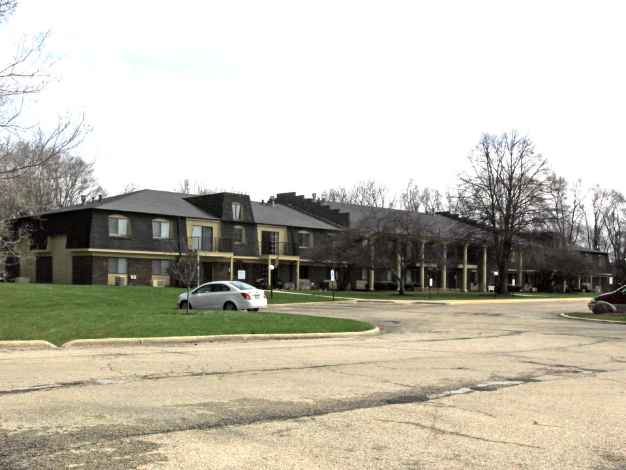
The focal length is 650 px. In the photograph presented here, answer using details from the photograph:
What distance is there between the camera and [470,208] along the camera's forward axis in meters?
55.2

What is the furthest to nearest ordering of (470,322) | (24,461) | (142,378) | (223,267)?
(223,267), (470,322), (142,378), (24,461)

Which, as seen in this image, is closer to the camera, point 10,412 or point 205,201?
point 10,412

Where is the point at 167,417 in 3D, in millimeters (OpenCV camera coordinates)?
(-1528, 1911, 6830)

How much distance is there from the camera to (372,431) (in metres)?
6.58

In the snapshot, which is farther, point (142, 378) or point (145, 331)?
point (145, 331)

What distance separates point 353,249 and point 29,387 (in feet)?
144

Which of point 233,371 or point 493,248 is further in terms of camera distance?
point 493,248

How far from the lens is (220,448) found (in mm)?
5705

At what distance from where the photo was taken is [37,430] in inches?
238

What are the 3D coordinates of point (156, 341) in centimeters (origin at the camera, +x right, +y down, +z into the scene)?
(-364, 248, 1517)

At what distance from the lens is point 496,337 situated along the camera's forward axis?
61.6 feet

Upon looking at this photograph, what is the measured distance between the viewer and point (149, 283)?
46178 mm

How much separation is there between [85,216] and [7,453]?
40137 mm

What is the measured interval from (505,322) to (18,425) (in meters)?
21.9

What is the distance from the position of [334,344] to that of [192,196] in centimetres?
3933

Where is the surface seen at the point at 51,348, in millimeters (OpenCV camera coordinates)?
(-5427, 2365, 13493)

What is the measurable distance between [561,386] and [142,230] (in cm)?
3910

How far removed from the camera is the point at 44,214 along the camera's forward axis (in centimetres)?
4630

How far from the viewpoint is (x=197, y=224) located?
49199 mm

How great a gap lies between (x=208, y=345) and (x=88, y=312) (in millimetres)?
8054

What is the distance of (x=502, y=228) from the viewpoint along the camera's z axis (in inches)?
2170

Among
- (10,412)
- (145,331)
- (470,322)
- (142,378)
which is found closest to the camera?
(10,412)
